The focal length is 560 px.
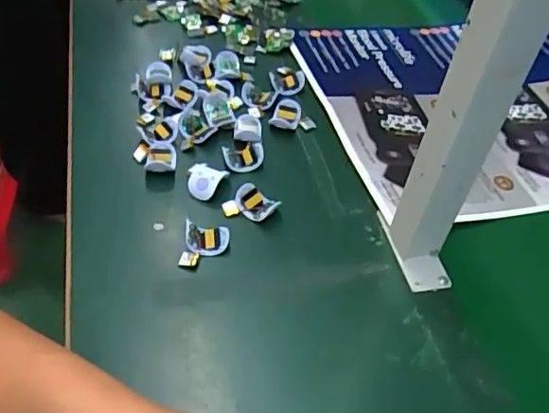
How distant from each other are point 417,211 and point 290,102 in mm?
239

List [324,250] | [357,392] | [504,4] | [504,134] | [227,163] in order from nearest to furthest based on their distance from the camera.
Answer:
[504,4] < [357,392] < [324,250] < [227,163] < [504,134]

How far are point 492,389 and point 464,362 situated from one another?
31 millimetres

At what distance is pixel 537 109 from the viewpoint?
28.61 inches

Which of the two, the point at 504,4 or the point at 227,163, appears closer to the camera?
the point at 504,4

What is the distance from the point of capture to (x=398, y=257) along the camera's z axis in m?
0.535

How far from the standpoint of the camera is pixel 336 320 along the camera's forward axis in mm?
482

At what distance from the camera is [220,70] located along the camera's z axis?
0.712 metres

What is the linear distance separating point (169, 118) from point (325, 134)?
17.8 centimetres

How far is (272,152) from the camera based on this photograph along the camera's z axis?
2.064ft

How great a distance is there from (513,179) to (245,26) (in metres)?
0.410

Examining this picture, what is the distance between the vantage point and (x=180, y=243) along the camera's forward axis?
0.529 meters

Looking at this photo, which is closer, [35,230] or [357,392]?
[357,392]

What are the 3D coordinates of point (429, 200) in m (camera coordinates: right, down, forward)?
(0.130, -0.005, 0.474)

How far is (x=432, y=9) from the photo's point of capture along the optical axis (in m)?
1.115

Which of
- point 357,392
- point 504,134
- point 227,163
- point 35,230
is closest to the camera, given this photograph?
point 357,392

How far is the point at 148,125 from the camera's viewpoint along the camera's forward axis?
0.648 metres

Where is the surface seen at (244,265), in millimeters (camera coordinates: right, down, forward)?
(-28, 55, 523)

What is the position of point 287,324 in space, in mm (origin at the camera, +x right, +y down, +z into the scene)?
(11, 100, 477)

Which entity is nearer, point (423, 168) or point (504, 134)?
point (423, 168)

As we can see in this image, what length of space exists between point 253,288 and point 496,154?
1.174 feet

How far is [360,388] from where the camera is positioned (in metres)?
0.452

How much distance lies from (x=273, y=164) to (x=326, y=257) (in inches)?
5.27
